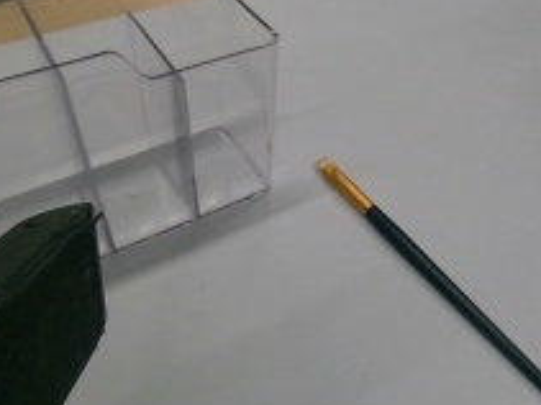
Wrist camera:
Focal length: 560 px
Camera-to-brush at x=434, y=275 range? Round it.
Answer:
24 centimeters
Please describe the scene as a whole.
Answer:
A clear plastic organiser with several compartments stands on a pale surface at the upper left. A slender brush with a dark handle and a gold-coloured ferrule lies to the right. A dark, angular object, possibly part of the gripper, intrudes at the lower left edge.
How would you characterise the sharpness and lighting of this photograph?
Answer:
The image is somewhat soft and grainy, with dim, muted lighting.
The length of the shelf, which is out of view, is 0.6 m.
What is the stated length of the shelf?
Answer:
0.6 m
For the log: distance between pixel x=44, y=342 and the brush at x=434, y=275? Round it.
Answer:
20 centimeters
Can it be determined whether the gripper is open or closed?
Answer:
No, it cannot be determined.
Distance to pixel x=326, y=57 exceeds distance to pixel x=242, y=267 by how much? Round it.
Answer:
12 centimeters
